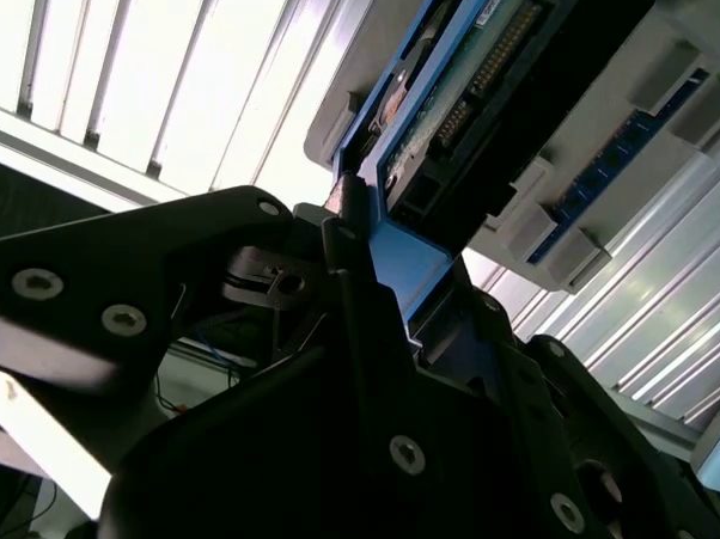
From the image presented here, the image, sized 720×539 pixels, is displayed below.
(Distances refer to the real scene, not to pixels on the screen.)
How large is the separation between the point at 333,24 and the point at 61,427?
0.245 meters

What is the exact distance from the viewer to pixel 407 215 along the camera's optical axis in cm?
12.8

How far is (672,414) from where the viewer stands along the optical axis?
1.357ft

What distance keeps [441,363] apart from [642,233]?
266mm

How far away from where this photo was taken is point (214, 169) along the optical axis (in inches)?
11.71

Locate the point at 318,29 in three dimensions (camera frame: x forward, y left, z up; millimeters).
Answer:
(254, 22, 131)

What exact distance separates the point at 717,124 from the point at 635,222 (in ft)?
0.257

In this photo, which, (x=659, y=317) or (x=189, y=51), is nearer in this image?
(x=189, y=51)

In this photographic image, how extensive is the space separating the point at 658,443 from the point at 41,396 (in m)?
0.507

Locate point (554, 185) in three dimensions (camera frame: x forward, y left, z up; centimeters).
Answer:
(29.1, -12.0, 5.2)

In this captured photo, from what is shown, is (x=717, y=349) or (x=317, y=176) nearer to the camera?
(x=317, y=176)

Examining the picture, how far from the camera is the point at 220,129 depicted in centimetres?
28.4

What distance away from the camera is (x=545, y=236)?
28.7 centimetres

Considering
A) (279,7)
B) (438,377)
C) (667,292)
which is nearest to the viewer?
(438,377)

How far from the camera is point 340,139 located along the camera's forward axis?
25.9 cm

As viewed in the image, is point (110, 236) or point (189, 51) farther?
point (189, 51)

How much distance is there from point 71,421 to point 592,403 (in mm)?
101

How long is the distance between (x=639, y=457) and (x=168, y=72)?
0.923 feet

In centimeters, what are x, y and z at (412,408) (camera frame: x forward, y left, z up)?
(7.2, -0.8, -2.1)

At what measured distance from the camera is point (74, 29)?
0.832 feet

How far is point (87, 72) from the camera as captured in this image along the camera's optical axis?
26.5 cm

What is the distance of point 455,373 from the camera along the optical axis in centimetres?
11.2

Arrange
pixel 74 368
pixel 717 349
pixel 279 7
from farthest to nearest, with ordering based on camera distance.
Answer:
1. pixel 717 349
2. pixel 279 7
3. pixel 74 368
